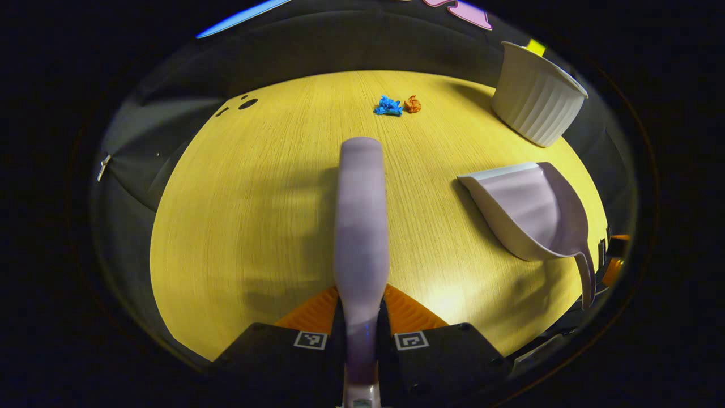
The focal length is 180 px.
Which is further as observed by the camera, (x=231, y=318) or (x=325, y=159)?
(x=325, y=159)

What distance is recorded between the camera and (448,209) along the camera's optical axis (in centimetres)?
17.3

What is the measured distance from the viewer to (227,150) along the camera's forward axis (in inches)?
8.98

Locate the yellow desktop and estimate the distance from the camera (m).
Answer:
(243, 216), 0.171 m

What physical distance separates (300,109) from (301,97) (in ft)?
0.229

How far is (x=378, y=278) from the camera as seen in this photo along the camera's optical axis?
0.103m

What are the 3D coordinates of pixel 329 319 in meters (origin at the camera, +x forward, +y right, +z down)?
(0.086, -0.019, 0.075)

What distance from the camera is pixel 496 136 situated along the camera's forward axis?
23.9 cm

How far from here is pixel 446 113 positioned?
26.3 cm

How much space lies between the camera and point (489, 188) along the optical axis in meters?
0.182

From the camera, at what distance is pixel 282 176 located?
196mm

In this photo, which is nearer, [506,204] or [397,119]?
[506,204]

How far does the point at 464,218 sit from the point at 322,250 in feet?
0.479

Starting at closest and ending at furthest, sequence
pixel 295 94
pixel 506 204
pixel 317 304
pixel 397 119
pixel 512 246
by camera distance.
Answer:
pixel 317 304, pixel 512 246, pixel 506 204, pixel 397 119, pixel 295 94

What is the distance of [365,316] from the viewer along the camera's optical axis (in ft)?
0.302

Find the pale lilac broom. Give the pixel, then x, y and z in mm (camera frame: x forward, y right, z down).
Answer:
(359, 216), at (118, -1, 7)

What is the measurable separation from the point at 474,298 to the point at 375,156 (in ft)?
0.579

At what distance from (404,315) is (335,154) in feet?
0.651

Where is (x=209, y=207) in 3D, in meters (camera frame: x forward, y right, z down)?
(0.177, -0.202, 0.000)
